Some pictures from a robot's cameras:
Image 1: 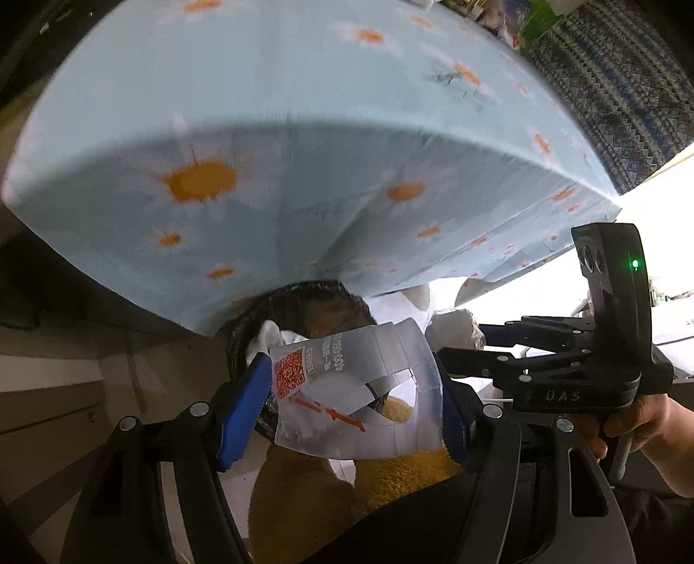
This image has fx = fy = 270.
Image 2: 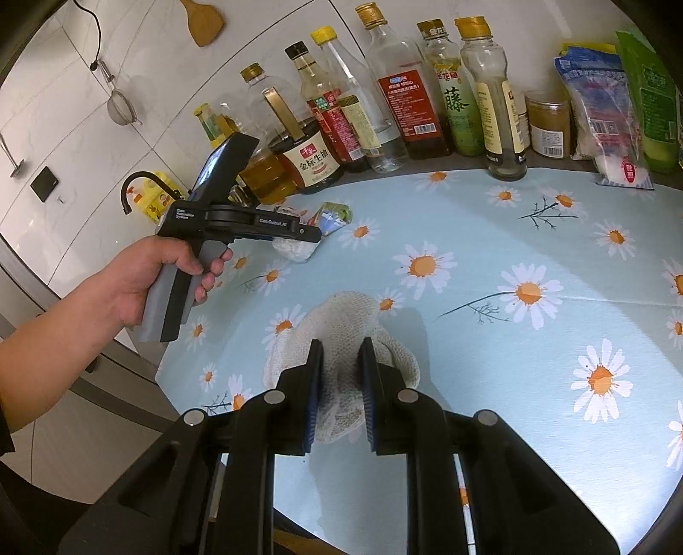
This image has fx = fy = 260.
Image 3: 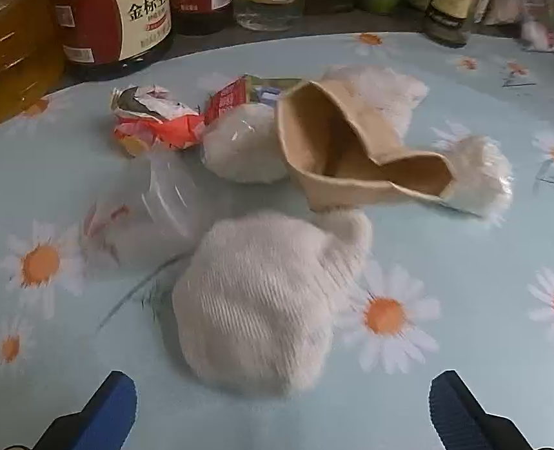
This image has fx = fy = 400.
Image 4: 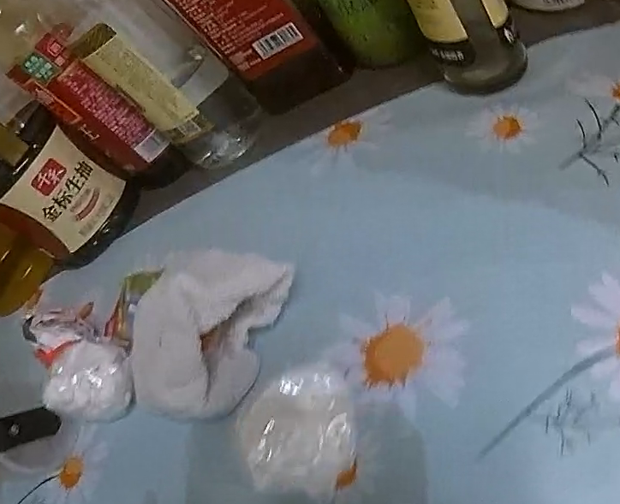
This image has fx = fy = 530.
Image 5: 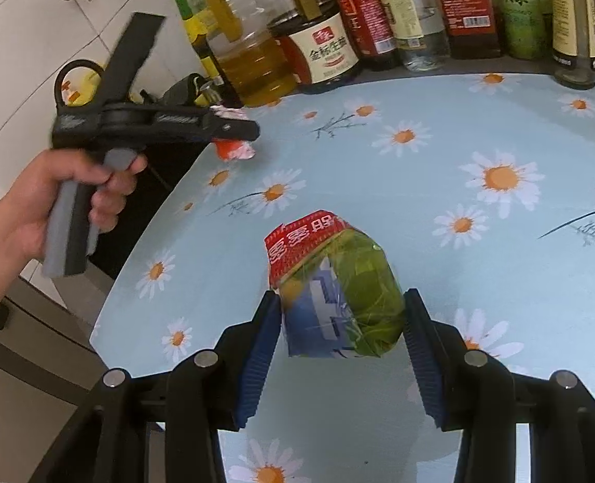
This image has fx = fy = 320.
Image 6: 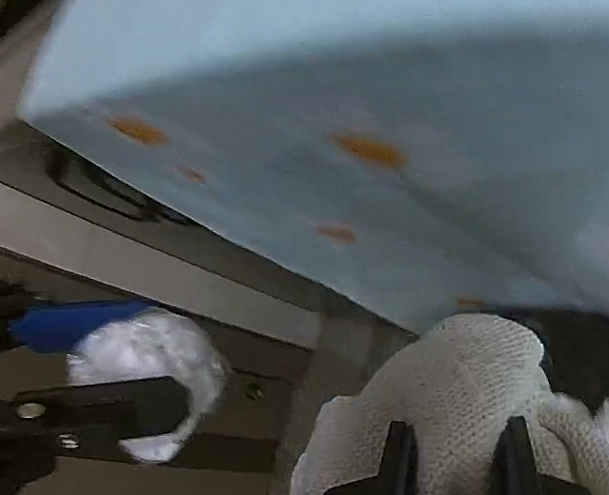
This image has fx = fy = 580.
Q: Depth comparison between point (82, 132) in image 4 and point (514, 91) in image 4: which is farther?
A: It's point (82, 132) in image 4.
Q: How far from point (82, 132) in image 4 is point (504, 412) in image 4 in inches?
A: Looks like 12.8 inches.
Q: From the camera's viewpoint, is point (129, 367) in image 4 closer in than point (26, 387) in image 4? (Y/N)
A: Y
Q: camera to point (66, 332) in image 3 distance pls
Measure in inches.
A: That's 7.1 inches.
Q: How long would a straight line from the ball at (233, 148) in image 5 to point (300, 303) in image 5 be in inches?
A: 7.7 inches
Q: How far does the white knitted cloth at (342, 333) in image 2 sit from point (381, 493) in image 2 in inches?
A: It's about 5.2 inches.
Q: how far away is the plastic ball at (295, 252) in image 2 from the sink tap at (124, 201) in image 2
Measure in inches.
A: Roughly 22.2 inches.
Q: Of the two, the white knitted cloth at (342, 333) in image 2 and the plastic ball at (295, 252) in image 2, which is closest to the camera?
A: The white knitted cloth is nearer the lens.
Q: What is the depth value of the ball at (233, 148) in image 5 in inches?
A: Around 10.7 inches.
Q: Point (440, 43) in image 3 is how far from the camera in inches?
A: About 14.2 inches from the camera.
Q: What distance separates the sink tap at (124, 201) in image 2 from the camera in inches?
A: The sink tap at (124, 201) in image 2 sits about 19.4 inches away.
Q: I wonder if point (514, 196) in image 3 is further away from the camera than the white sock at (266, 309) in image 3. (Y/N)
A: Y
